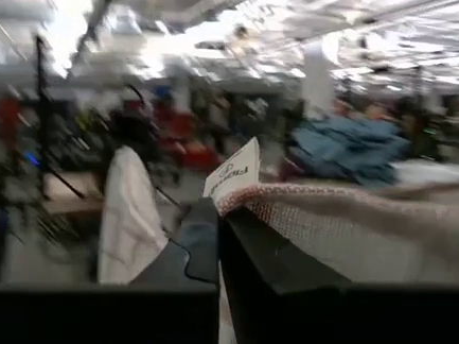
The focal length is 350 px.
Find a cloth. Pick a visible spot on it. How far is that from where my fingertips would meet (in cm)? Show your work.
Where the fingertips would meet: pixel (213, 214), depth ~ 10.9 cm
Cloth: pixel (347, 150), depth ~ 191.9 cm
Forward = object depth - fingertip depth = 191.9 - 10.9 = 181.0 cm
Right of the fingertips ~ 92.5 cm
Down from the fingertips ~ -4.9 cm
Total distance = sqrt(forward**2 + right**2 + down**2) = sqrt(181.0**2 + 92.5**2 + (-4.9)**2) = 203.3 cm
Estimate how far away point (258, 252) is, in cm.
7.0
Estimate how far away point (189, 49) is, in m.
5.403
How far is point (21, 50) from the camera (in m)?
4.784
